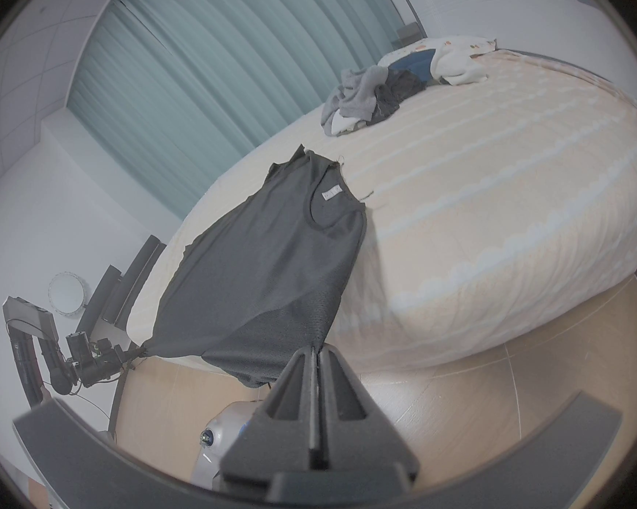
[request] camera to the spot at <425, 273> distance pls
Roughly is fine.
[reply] 6 inches
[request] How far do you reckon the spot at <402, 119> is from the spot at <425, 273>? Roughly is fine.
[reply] 15 inches
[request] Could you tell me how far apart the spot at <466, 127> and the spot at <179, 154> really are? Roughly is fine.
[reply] 93 inches
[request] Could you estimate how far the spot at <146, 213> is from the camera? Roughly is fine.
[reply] 74 inches
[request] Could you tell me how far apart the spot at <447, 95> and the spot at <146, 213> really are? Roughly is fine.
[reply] 118 inches
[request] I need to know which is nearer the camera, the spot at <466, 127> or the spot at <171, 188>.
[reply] the spot at <466, 127>
